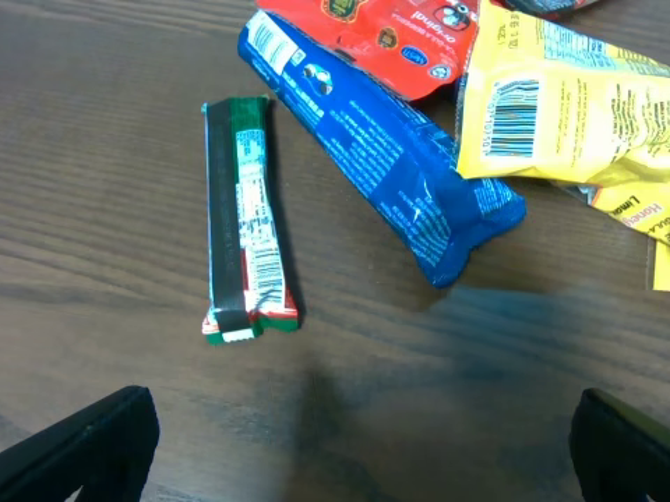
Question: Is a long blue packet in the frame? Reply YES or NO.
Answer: YES

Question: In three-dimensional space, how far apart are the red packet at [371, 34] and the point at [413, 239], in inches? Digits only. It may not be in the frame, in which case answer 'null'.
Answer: 4.1

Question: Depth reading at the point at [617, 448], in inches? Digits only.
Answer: 3.0

